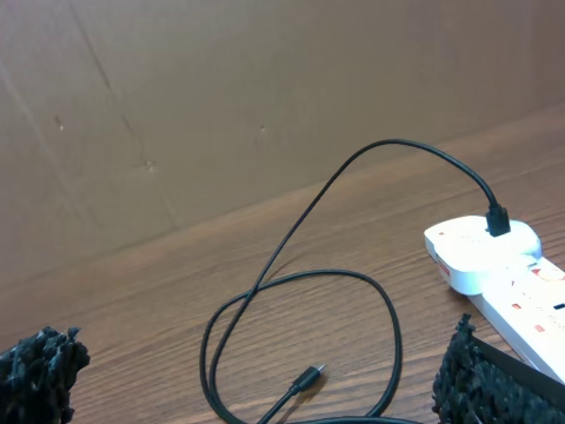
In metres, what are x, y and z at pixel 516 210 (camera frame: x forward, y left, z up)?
(0.413, -0.245, 0.002)

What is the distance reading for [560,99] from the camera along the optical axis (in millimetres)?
613

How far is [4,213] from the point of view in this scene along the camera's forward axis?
617 millimetres

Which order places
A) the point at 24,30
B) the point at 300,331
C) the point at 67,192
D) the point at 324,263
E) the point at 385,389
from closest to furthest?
the point at 385,389 → the point at 300,331 → the point at 324,263 → the point at 24,30 → the point at 67,192

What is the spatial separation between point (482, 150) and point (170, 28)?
473 mm

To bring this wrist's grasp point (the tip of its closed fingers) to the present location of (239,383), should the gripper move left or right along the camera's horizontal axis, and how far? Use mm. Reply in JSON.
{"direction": "left", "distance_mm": 31}

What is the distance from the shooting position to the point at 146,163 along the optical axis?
1.977ft

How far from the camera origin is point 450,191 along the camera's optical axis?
485mm

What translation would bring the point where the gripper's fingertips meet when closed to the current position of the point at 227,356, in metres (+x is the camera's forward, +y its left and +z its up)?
(0.260, 0.046, -0.100)

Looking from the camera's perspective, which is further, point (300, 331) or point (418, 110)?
point (418, 110)

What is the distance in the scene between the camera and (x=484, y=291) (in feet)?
0.967

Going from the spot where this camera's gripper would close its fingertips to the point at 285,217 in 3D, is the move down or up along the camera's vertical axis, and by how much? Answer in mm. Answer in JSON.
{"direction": "up", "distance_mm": 27}

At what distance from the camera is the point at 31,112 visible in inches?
21.90

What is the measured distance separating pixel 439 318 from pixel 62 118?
1.881 ft

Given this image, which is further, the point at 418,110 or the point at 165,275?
the point at 418,110

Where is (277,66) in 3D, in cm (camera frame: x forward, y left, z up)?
(55.8, 0.8, 21.3)

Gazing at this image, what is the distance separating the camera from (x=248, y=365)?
13.29 inches

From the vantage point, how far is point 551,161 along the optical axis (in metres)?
0.472

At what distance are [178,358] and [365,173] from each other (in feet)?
1.271

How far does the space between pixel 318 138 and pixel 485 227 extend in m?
0.335

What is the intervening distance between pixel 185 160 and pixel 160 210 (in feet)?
0.325

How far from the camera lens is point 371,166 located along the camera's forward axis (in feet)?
2.037

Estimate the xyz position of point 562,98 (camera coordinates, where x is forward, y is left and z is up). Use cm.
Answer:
(61.2, -43.3, 17.7)

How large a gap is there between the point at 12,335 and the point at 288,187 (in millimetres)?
461

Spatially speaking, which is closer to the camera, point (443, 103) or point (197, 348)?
point (197, 348)

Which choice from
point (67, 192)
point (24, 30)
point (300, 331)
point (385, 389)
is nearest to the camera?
point (385, 389)

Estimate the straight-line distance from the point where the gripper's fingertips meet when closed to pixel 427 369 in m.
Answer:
0.234
